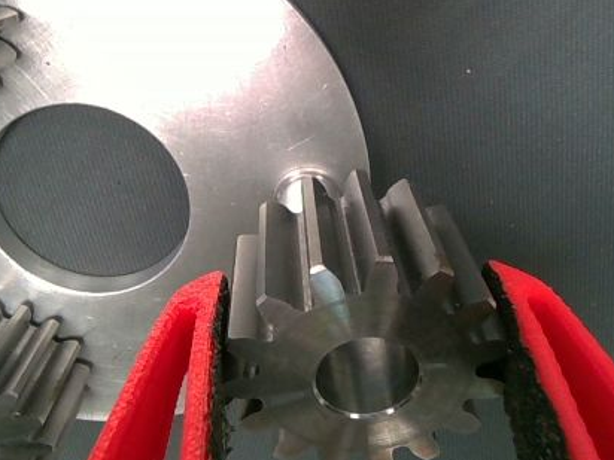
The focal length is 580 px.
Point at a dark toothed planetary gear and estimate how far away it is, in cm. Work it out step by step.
Position in the image: (364, 322)
Opposite edges: (231, 314), (499, 329)
Size in the image = sqrt((499 - 231)^2 + (329 - 314)^2) = 268 px
Physical size ≈ 3.9 cm
Depth = focal length * physical size / size in the image = 580 * 3.9 / 268 = 8.4 cm
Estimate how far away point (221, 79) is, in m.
0.130
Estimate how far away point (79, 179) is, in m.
0.144
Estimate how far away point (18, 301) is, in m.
0.150
